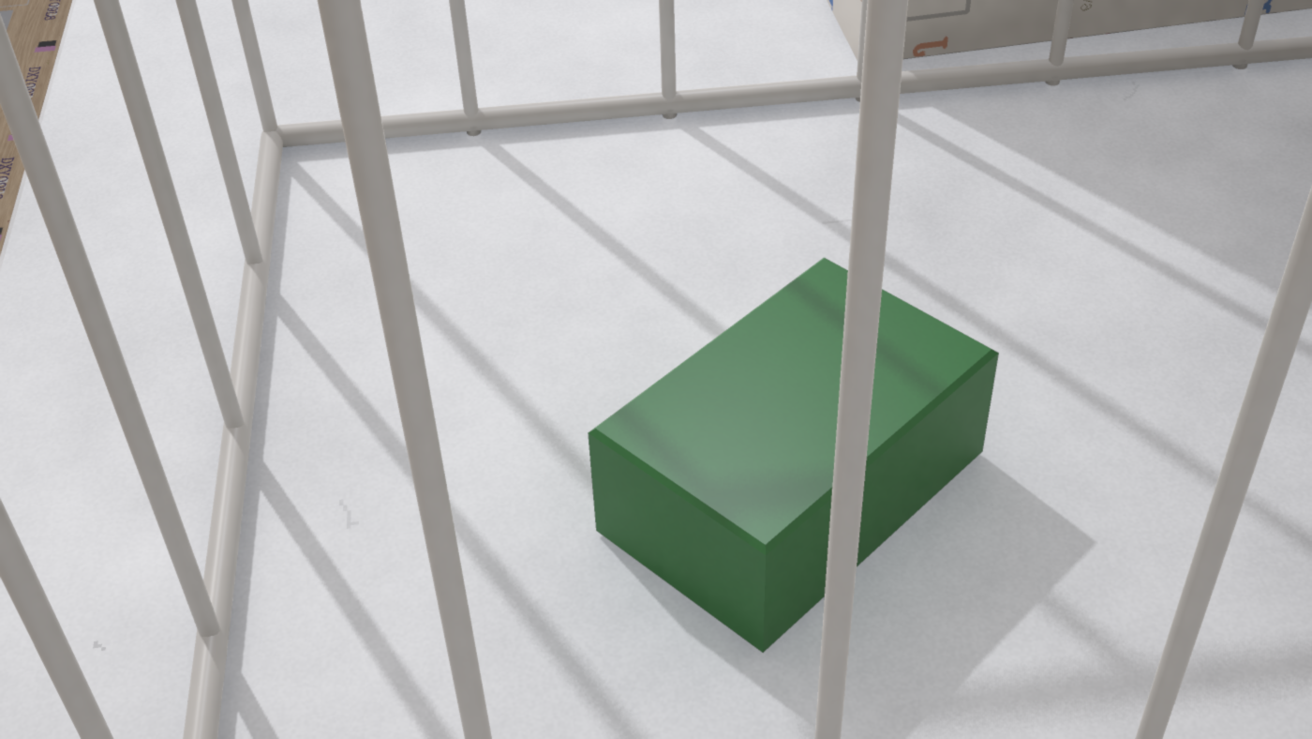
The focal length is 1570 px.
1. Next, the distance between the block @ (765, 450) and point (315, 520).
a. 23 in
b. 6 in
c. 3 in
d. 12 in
c
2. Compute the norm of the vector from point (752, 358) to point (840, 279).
1 in
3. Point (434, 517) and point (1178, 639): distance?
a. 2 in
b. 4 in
b
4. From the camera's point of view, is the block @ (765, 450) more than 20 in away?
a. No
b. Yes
a
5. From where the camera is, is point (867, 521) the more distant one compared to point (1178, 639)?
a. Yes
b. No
a
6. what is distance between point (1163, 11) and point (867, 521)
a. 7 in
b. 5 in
a
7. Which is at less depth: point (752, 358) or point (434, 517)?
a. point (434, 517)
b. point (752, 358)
a
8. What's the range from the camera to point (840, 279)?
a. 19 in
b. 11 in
b
